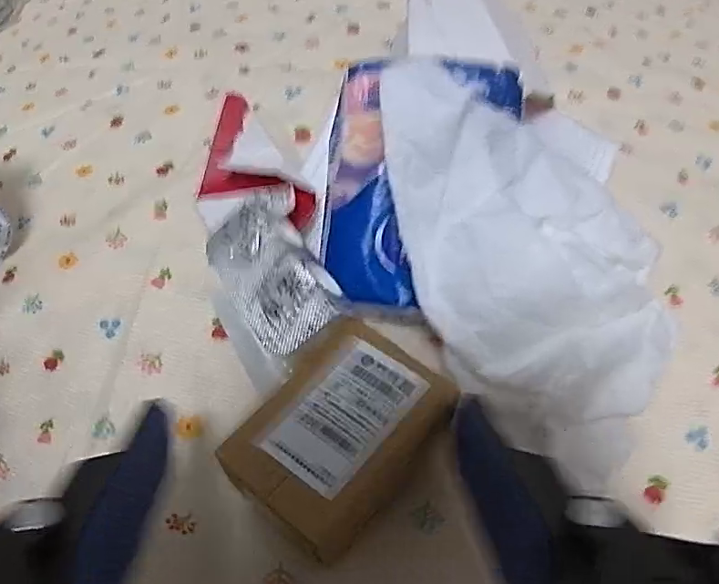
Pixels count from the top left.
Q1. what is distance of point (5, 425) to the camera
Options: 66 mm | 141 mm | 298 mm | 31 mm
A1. 141 mm

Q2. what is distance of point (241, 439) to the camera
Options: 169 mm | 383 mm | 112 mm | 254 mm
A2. 112 mm

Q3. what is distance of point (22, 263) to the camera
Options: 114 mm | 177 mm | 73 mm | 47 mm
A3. 177 mm

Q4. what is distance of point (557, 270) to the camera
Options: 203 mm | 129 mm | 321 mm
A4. 129 mm

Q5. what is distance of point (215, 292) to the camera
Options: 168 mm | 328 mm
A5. 168 mm

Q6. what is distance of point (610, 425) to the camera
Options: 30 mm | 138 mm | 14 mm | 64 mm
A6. 138 mm

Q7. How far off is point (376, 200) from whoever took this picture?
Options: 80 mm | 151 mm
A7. 151 mm

